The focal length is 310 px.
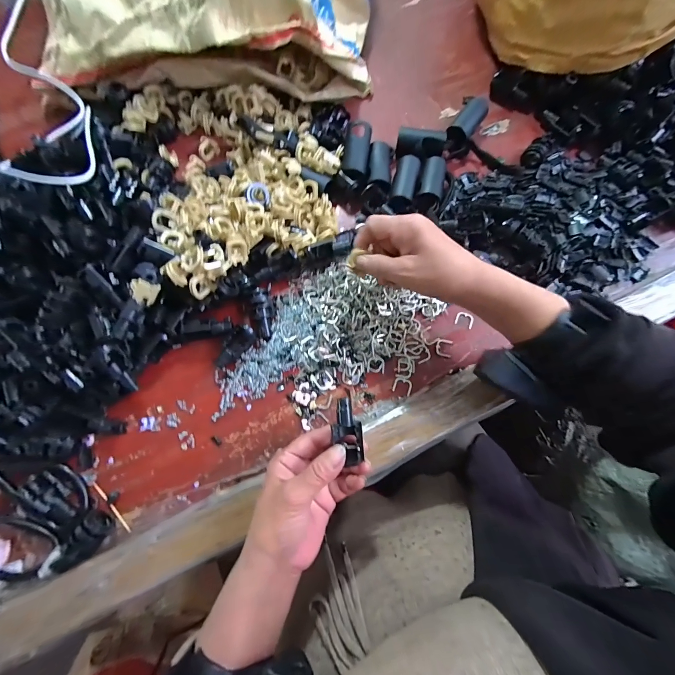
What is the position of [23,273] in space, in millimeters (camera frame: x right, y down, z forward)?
(-318, -65, 318)

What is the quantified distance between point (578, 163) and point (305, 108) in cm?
36.7

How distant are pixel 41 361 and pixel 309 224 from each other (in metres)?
0.302

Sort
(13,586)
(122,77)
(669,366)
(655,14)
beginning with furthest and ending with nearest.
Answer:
(122,77), (655,14), (13,586), (669,366)

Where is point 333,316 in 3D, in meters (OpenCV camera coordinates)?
(-0.005, -0.023, 0.344)

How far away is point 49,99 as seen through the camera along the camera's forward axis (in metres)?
0.438

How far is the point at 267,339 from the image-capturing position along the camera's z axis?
0.341m

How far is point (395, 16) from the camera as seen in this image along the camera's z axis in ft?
1.677

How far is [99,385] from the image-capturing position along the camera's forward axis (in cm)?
31.6

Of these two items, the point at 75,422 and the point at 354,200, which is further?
the point at 354,200

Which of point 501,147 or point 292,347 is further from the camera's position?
point 501,147

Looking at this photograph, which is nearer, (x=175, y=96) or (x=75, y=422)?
(x=75, y=422)

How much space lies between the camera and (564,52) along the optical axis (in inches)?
14.98

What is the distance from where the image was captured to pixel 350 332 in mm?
339

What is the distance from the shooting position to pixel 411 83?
47.1cm

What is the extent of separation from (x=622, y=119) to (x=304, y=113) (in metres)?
0.399

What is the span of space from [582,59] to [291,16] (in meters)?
0.349

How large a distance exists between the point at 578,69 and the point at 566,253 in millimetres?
242

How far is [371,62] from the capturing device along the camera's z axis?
484mm

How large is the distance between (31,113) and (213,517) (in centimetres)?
62.8

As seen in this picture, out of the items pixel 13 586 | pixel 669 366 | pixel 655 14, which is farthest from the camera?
pixel 655 14

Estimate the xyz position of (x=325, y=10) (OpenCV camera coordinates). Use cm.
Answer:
(-1.4, -40.0, 38.4)

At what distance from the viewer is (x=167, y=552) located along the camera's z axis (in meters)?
0.278
